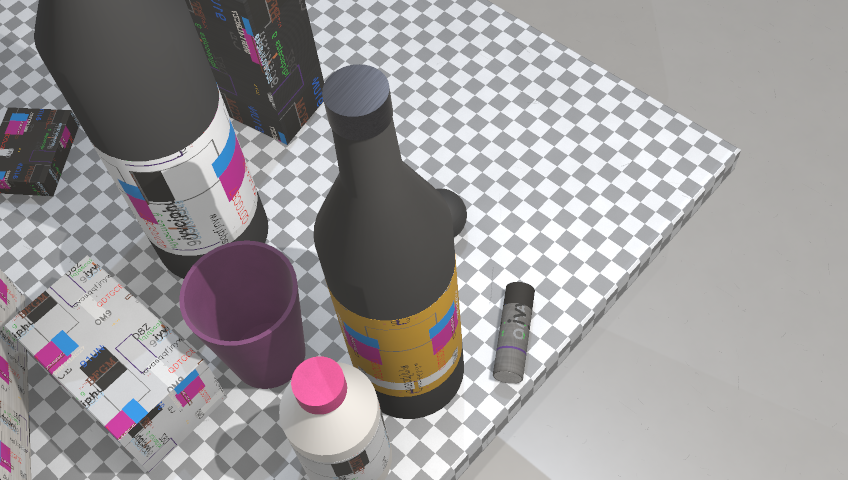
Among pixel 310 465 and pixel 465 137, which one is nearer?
pixel 310 465

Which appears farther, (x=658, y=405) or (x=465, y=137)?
(x=658, y=405)

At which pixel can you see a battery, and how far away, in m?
(514,333), 0.672 m

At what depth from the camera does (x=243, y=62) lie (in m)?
0.73

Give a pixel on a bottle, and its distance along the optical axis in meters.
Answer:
(335,422), 0.555 meters

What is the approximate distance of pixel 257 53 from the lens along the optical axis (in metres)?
0.70

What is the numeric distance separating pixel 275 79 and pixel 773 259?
3.919ft

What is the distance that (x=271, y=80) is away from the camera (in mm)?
734

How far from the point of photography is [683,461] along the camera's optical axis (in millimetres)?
1508

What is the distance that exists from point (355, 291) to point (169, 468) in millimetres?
236

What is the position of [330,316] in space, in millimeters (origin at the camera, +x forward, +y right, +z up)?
(712, -68, -56)

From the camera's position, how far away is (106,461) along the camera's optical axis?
2.185 feet

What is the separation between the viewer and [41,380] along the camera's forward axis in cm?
70.1

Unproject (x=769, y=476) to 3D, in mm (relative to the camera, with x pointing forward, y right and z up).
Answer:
(1486, 528, -361)

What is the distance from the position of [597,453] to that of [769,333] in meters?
0.36

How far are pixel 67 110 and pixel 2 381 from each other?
0.25 meters

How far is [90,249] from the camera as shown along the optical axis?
0.76 meters

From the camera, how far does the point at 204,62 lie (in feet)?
1.95

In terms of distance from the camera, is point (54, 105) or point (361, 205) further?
point (54, 105)
